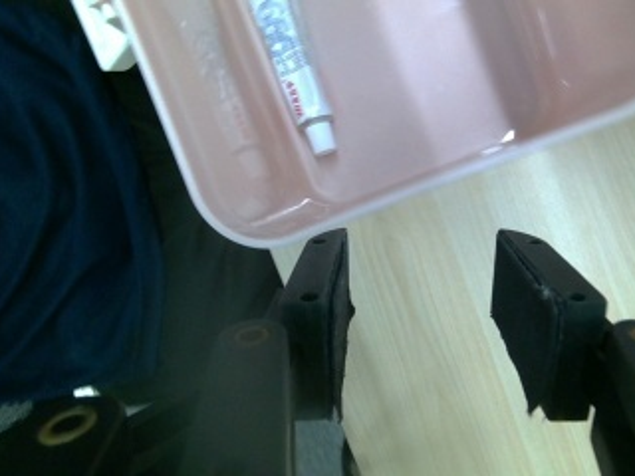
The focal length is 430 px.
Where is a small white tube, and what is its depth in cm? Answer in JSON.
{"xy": [292, 68], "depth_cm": 23.8}
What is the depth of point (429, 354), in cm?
27.0
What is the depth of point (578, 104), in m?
0.240
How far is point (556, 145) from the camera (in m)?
0.244
